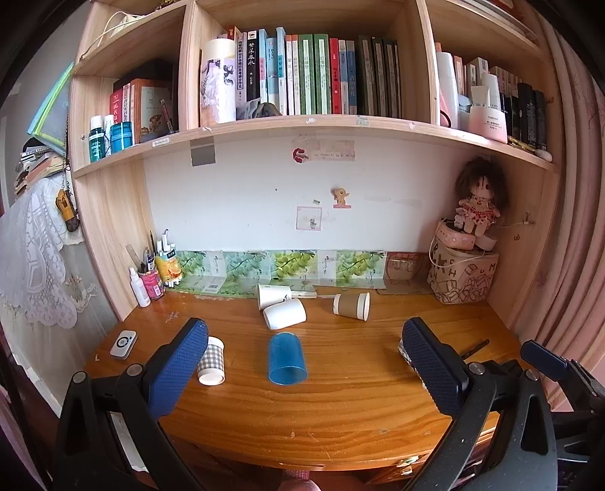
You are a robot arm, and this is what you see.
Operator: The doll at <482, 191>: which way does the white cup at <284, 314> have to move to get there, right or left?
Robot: right
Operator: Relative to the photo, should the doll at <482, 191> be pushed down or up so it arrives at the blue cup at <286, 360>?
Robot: down
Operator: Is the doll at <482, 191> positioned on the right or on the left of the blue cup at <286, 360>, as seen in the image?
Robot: right
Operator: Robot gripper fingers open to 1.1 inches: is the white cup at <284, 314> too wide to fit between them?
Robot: Yep.
